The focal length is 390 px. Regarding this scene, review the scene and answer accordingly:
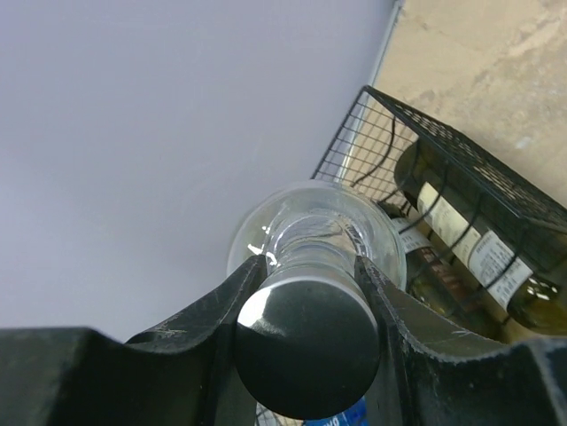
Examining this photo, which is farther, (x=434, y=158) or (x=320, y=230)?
(x=434, y=158)

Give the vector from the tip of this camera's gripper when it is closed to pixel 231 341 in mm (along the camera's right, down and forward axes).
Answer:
(-23, 4, -52)

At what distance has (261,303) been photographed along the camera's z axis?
91 millimetres

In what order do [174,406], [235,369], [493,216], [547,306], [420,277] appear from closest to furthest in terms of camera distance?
[174,406] < [235,369] < [547,306] < [493,216] < [420,277]

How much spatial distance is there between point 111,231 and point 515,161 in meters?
0.49

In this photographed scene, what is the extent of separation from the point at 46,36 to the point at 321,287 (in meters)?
0.47

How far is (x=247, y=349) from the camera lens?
3.53 inches

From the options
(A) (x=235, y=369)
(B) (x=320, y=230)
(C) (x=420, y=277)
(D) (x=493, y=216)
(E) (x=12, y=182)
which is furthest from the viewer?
(E) (x=12, y=182)

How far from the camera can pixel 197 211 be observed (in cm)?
56.3

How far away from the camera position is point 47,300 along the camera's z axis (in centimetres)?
51.0

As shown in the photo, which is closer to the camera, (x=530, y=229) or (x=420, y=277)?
(x=530, y=229)

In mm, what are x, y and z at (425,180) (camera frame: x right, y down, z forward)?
(134, -30, 352)

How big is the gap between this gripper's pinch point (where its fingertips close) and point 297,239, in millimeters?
19

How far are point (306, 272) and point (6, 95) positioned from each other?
0.47 metres

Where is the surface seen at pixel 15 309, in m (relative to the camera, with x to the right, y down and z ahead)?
(-0.330, 0.119, 0.497)

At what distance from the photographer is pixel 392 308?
3.93 inches

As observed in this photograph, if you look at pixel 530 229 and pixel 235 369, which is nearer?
pixel 235 369

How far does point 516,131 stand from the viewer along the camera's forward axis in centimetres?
36.9

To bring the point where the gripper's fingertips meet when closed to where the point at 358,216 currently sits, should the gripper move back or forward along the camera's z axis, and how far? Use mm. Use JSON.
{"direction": "forward", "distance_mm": 23}

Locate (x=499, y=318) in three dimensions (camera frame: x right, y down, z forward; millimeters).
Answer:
(189, 92, 320)

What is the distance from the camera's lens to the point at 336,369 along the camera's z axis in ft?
0.28

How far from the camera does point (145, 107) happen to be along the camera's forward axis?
491 mm

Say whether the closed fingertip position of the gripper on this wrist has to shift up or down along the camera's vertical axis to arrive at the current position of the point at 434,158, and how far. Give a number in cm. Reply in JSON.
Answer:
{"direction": "up", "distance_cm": 8.0}

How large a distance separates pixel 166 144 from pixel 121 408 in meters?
0.50

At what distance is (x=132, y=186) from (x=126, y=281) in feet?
0.44

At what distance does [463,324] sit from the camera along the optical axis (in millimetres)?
307

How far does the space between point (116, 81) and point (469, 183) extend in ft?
1.34
